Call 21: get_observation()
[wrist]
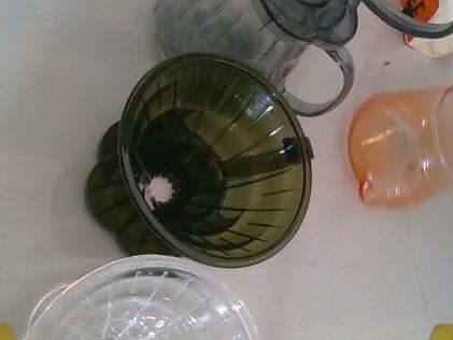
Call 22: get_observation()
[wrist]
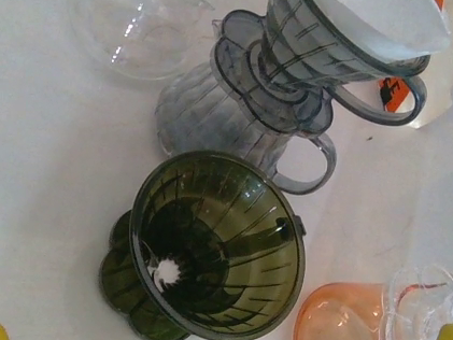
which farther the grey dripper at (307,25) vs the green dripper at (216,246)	the green dripper
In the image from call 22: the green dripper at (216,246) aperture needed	4.6 inches
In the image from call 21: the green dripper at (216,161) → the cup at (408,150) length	6.0 inches
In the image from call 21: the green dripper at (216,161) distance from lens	10.1 inches
